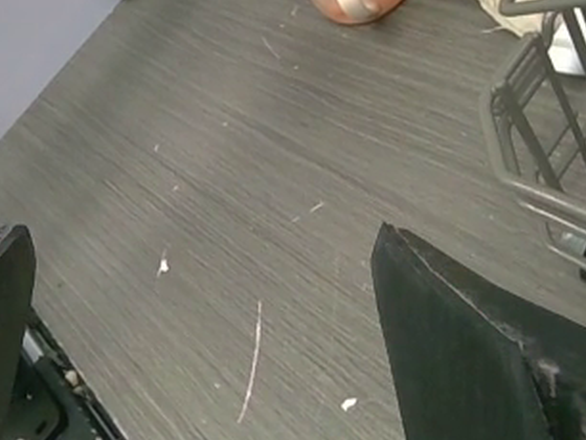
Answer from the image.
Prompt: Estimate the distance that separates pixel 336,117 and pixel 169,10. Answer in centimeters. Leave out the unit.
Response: 27.0

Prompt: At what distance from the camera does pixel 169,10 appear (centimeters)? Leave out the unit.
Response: 72.5

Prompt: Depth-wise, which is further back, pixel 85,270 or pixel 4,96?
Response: pixel 4,96

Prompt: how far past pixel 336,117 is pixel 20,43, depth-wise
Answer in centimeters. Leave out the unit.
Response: 24.5

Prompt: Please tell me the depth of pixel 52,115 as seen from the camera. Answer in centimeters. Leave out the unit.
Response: 74.1

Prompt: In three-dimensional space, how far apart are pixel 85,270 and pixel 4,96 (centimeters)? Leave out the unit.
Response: 31.6

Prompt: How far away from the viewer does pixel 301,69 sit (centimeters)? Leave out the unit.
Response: 59.1

